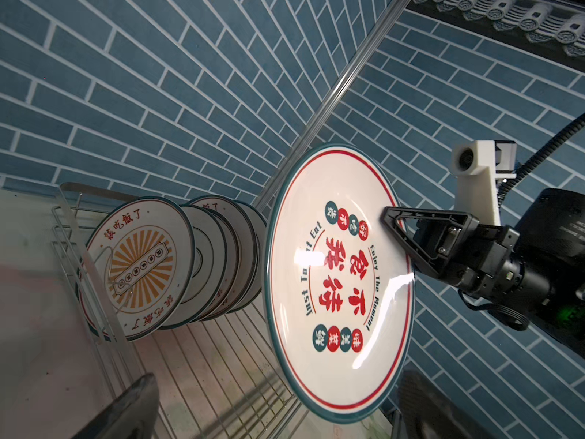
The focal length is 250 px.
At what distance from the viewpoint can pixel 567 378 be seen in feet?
1.78

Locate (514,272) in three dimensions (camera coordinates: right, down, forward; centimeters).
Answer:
(19.7, 4.5, 22.9)

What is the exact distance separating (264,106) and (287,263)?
0.62 meters

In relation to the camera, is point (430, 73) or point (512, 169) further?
point (430, 73)

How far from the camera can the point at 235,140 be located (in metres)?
0.69

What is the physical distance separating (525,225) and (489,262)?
94 millimetres

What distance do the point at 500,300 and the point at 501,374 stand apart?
531mm

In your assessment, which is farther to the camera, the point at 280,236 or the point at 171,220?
the point at 171,220

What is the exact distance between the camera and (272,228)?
0.491 feet

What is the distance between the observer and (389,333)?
222 mm

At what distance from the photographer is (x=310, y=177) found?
183 mm

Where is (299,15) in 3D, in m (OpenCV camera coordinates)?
(0.012, -0.429, 0.597)

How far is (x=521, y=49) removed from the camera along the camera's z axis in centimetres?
65.8

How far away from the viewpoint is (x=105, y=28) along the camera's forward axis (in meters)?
0.38

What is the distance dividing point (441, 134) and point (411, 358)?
57.2cm

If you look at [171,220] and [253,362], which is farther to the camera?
[253,362]

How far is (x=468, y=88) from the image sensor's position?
69.6 centimetres

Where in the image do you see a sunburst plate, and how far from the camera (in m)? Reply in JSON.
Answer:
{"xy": [138, 266], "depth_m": 0.318}
